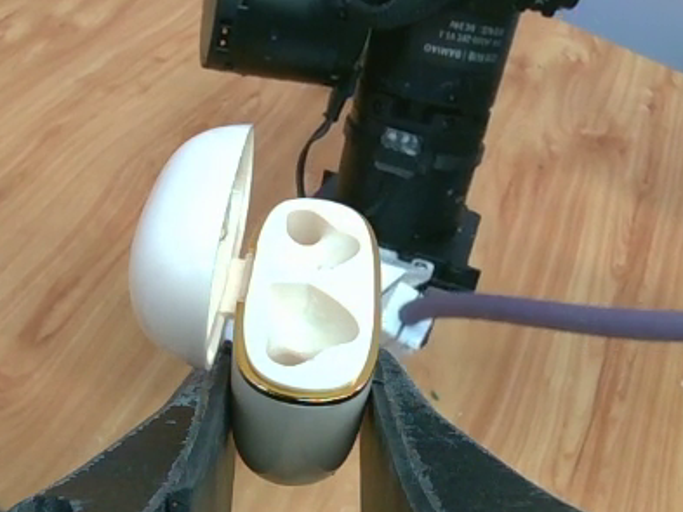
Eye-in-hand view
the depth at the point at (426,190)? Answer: 30.3 cm.
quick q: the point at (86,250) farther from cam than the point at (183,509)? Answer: Yes.
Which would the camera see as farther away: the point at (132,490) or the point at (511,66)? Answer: The point at (511,66).
